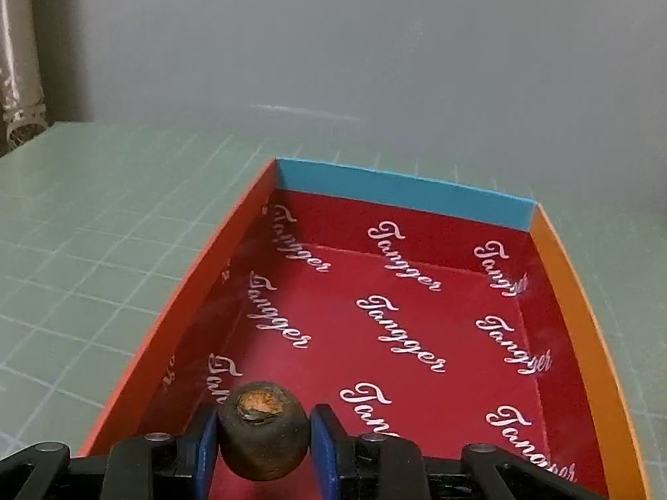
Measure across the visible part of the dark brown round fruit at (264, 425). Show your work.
Physical size ≈ 2.8 cm
Edges: (264, 382), (264, 480)
Size in pixels = 480 − 382 = 98 px
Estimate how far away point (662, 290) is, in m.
0.29
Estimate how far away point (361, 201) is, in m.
0.29
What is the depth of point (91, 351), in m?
0.23
